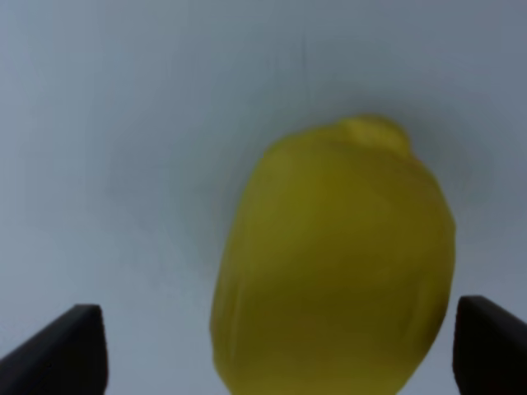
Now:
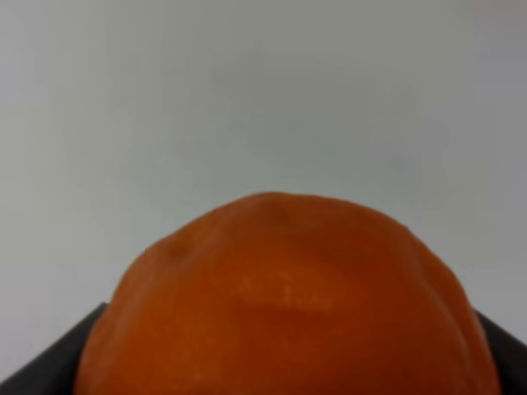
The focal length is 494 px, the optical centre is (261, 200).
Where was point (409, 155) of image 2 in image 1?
out of view
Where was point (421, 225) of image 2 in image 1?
out of view
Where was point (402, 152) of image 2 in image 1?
out of view
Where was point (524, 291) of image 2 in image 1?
out of view
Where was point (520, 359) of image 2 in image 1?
on the gripper
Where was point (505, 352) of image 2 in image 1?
on the gripper
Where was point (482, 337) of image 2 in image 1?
on the gripper
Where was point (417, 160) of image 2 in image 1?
out of view
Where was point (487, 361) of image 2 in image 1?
on the gripper
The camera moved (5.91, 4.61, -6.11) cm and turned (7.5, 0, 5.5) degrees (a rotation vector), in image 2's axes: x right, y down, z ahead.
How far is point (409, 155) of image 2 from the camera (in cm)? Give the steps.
In image 1: out of view, so can't triangulate
Estimated depth ≈ 23.9 cm
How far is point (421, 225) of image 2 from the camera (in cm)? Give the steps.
In image 1: out of view, so can't triangulate
Estimated depth ≈ 24.8 cm
